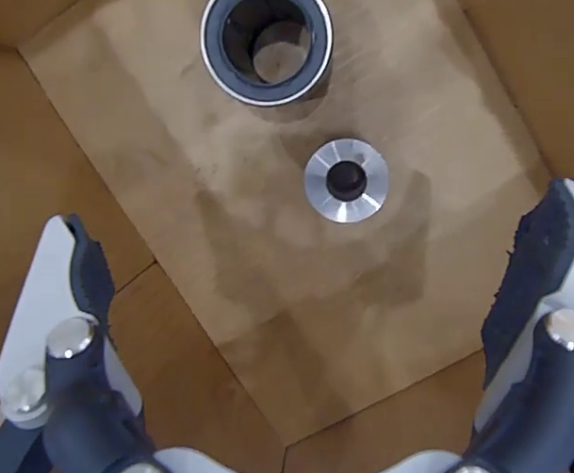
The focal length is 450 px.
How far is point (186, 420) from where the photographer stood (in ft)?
0.729

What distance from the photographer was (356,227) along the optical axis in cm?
24.9

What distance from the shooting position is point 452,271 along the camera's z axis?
0.819 feet

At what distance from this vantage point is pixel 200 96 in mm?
240

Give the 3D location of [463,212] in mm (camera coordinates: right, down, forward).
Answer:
(95, -12, 240)

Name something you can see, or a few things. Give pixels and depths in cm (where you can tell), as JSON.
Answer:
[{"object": "black cylinder", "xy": [265, 36]}, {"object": "small silver fitting", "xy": [347, 180], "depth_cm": 19.8}]

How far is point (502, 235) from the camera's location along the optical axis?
24.0 centimetres

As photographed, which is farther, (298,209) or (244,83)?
(298,209)

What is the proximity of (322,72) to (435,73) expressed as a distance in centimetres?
8.9

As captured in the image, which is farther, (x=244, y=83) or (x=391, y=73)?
(x=391, y=73)

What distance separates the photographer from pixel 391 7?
0.216 meters

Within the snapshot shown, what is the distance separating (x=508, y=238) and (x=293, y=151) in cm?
12.9

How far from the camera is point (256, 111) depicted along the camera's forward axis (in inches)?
9.40

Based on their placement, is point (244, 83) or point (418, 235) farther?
point (418, 235)

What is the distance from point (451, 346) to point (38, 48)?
287mm

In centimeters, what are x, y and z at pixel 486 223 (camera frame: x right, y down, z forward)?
(10.9, -0.6, 24.0)

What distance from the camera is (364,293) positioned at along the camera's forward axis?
0.850 ft
